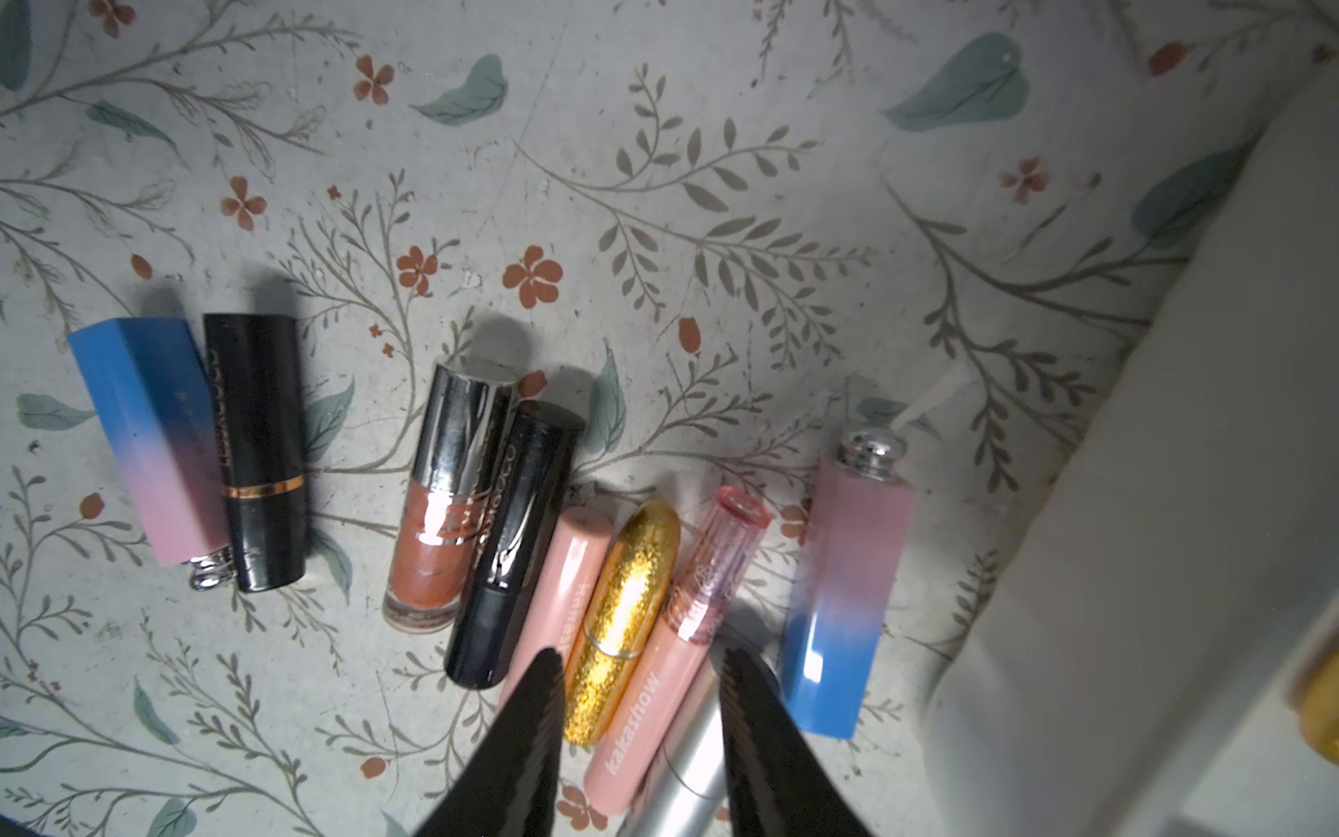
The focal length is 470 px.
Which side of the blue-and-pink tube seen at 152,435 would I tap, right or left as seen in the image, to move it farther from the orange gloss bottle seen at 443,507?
Right
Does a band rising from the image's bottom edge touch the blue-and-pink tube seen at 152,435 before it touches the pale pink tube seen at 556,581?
No
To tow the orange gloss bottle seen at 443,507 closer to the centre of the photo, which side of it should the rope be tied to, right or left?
Right
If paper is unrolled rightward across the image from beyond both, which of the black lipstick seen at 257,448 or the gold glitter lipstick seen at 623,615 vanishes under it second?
The gold glitter lipstick
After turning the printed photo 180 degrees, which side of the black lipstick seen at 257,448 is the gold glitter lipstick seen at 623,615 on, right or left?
Left
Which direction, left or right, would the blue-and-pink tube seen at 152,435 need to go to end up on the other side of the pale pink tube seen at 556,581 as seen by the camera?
Right
